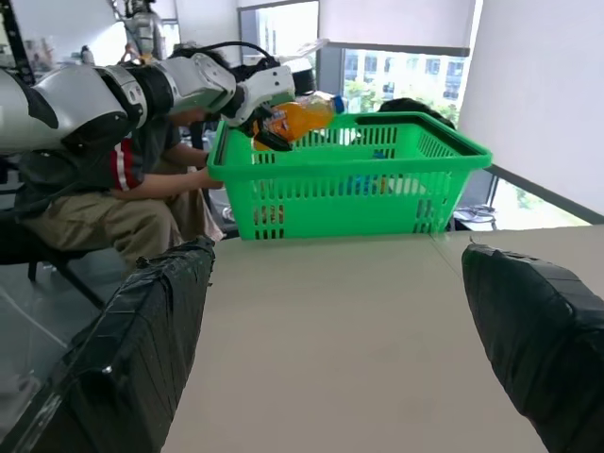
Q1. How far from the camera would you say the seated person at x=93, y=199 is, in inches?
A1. 40.2

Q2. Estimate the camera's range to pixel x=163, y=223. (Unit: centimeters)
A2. 105.0

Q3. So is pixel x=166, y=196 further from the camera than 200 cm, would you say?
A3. nope

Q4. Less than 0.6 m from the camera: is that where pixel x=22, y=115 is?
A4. yep

